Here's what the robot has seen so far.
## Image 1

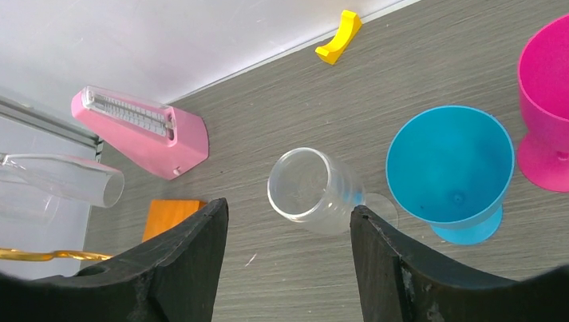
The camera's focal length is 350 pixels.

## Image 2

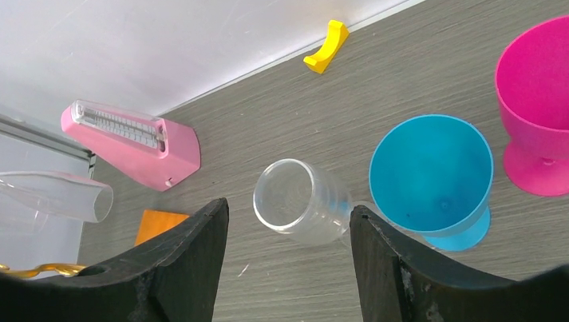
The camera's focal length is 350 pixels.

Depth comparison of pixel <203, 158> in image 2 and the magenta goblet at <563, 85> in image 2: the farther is pixel <203, 158> in image 2.
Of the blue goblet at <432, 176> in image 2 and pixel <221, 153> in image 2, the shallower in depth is the blue goblet at <432, 176> in image 2.
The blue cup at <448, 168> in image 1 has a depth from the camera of 308 millimetres.
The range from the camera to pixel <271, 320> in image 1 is 440 millimetres.
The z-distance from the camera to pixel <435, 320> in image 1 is 59 millimetres.
